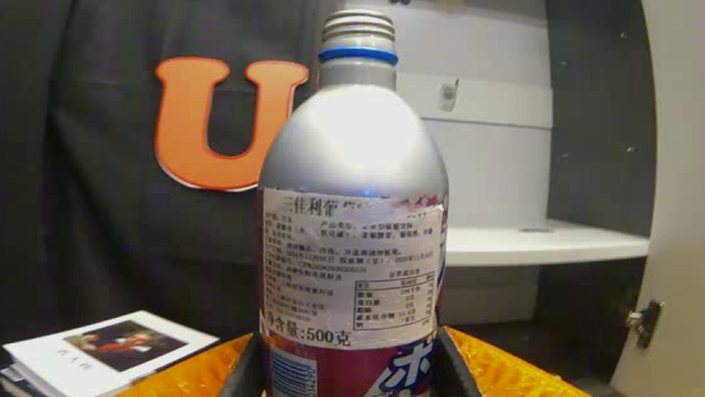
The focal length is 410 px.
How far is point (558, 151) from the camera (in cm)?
59.2
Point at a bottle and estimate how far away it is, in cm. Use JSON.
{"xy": [352, 255], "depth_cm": 9.9}
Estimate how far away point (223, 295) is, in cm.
68.5
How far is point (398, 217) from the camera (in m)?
0.102
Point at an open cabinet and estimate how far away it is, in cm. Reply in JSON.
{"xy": [493, 76], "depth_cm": 62.2}
